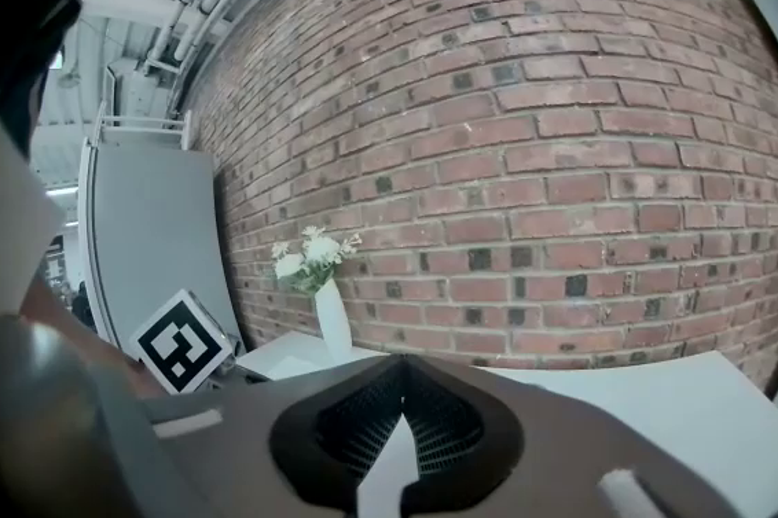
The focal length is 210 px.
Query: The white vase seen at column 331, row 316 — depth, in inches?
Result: 19.2
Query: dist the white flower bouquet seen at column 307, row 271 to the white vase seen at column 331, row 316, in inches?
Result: 5.6
